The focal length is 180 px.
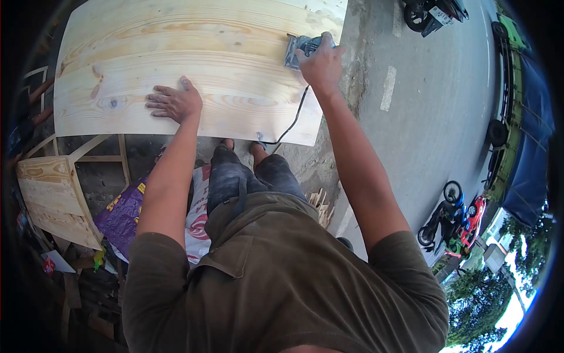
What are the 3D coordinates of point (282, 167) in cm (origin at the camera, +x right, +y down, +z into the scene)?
(-0.6, -3.6, 80.5)

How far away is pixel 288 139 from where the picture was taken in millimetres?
583

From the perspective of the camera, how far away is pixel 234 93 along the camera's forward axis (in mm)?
469

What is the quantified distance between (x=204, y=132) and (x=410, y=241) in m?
0.56

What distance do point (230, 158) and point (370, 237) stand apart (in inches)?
24.30

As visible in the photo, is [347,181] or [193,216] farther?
[193,216]

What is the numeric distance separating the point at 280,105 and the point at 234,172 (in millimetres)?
285

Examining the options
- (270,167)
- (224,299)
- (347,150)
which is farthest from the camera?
(270,167)

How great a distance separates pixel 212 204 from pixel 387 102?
167.8 centimetres

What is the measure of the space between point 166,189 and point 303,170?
1.33 meters

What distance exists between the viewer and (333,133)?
1.140 ft

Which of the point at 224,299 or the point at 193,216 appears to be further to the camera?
the point at 193,216

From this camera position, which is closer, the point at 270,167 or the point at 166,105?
the point at 166,105

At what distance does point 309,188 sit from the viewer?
5.382 ft

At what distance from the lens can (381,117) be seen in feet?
4.83

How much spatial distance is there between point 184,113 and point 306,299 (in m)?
0.48

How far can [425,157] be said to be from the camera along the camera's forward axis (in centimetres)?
197.2

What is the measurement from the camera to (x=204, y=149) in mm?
1227

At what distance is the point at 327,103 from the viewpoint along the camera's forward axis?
340 millimetres

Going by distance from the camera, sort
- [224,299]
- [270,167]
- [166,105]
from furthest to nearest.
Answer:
[270,167], [166,105], [224,299]

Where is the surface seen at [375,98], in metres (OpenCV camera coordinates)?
(0.820, -0.697, 1.375)

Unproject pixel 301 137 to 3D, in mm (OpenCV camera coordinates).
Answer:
(58, -126, 590)

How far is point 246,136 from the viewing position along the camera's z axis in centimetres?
54.4
